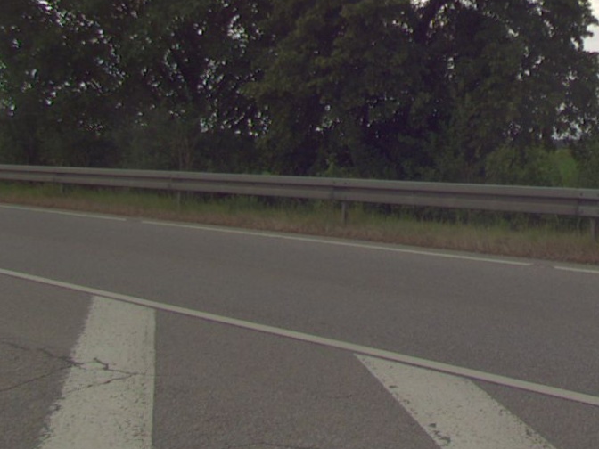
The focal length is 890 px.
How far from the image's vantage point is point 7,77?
22622mm

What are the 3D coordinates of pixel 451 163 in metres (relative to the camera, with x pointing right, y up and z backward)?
(2.75, 1.06, -15.85)

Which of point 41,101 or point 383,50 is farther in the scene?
point 41,101

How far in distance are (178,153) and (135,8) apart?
7.34m

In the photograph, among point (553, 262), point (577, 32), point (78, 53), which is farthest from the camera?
point (78, 53)

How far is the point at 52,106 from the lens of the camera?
2351 cm

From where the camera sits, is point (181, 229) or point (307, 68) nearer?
point (181, 229)

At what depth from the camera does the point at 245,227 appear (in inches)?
527

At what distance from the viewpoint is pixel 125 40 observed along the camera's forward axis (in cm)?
2164

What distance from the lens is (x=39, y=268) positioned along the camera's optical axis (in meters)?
9.94

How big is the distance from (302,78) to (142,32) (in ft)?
15.5

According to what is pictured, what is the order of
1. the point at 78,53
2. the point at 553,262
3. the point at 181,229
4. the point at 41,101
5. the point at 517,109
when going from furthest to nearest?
the point at 41,101, the point at 78,53, the point at 517,109, the point at 181,229, the point at 553,262

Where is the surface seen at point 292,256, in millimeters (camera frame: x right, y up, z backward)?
(-60, -345, -10379)

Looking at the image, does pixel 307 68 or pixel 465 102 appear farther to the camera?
pixel 307 68

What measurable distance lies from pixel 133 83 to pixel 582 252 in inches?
583

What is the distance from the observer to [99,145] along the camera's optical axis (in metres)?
23.2

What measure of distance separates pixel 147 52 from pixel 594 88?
10.2 meters

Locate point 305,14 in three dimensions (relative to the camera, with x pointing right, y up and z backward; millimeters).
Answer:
(138, 4588, -19785)

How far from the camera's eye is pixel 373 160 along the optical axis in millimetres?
16487

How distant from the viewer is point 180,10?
20.4 metres

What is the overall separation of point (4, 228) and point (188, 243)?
3990 mm

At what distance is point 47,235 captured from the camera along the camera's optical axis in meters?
13.1

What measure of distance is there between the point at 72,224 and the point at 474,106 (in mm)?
7320
